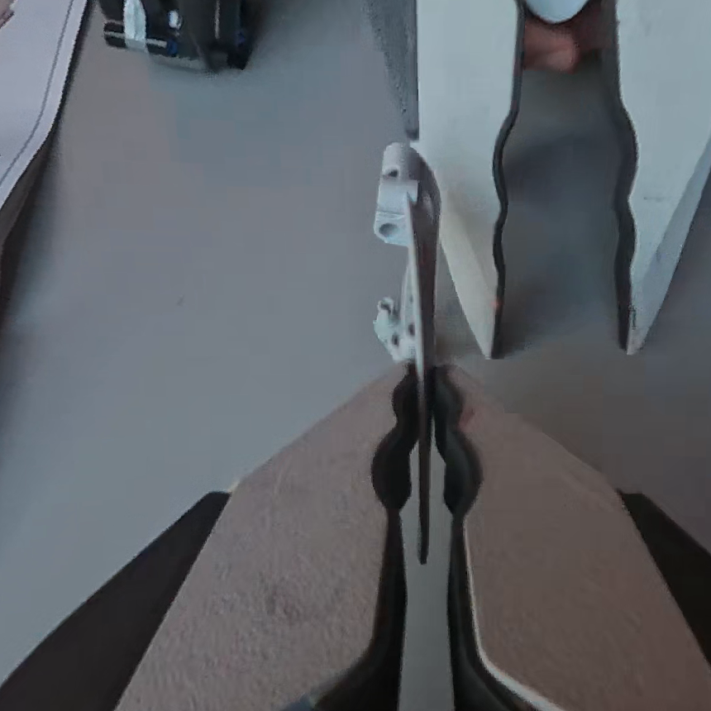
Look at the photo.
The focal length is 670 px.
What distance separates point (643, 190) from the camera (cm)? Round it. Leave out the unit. 17
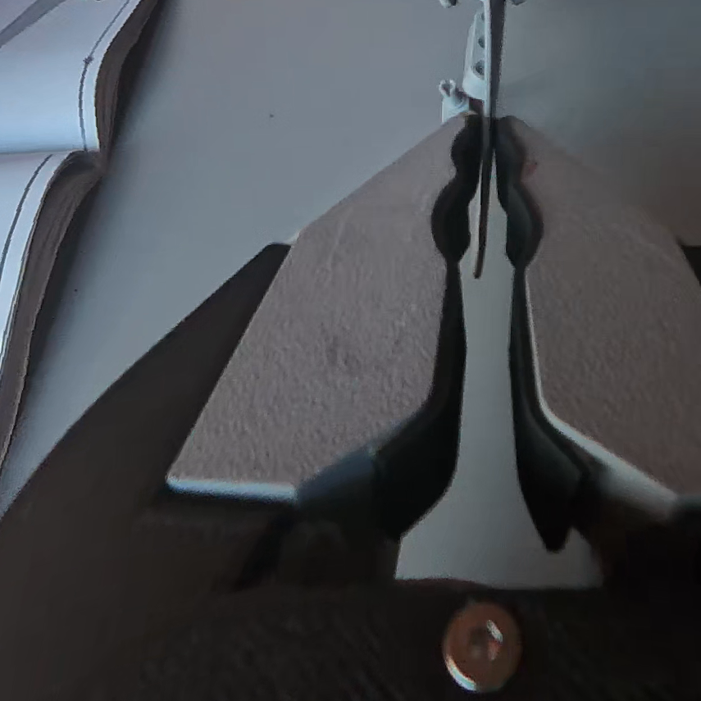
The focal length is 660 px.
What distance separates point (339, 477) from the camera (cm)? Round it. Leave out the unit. 7
